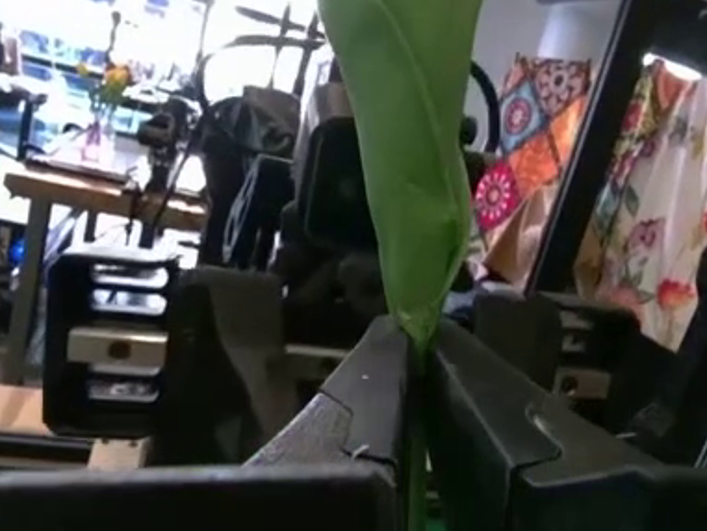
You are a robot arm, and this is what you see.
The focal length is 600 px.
Comparing the spot at pixel (65, 136) and the spot at pixel (123, 297), the smaller distance from the camera belongs to the spot at pixel (123, 297).
Comparing the spot at pixel (687, 227) and the spot at pixel (396, 351), the smaller distance from the camera belongs to the spot at pixel (396, 351).
Comparing the spot at pixel (685, 229) and the spot at pixel (598, 314), the smaller distance from the camera belongs to the spot at pixel (598, 314).
Looking through the camera, the spot at pixel (86, 323) is about 0.169 meters away.
